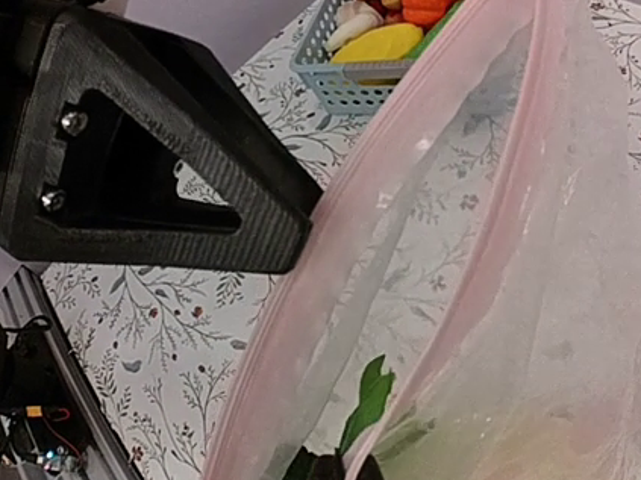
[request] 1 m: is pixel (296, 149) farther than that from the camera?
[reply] nope
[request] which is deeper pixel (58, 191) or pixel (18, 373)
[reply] I'd go with pixel (18, 373).
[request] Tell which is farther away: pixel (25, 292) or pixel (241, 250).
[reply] Pixel (25, 292) is further away.
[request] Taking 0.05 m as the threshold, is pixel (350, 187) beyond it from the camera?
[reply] yep
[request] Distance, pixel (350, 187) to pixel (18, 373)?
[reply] It's about 0.495 m.
